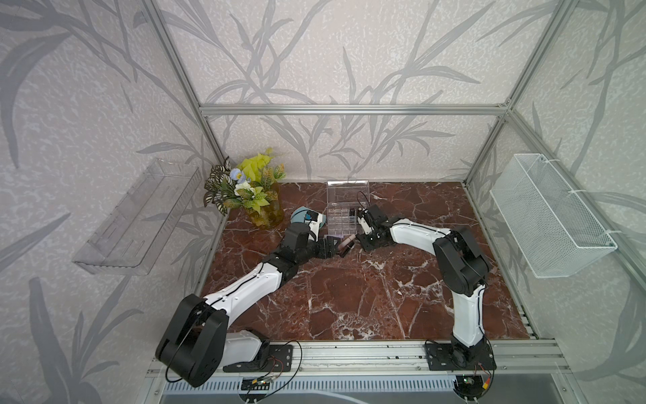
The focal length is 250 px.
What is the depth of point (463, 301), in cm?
57.1
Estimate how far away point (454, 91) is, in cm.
93.5
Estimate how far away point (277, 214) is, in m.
1.061
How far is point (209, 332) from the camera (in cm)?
41.6
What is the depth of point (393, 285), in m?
0.899
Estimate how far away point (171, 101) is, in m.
0.837
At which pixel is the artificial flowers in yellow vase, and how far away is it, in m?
(251, 184), 0.903 m
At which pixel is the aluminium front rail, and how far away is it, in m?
(313, 359), 0.760 m
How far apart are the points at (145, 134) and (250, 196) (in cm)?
34.6
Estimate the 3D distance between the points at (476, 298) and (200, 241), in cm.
98.8
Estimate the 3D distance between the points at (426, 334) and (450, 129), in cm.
80.9
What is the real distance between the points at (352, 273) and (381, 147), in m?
0.574
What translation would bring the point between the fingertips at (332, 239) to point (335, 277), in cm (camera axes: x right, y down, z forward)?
0.8, 15.2, 6.2
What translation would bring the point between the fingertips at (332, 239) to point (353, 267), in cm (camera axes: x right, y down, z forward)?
7.6, 12.0, 8.8
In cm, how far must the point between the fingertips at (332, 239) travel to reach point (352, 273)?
17.4
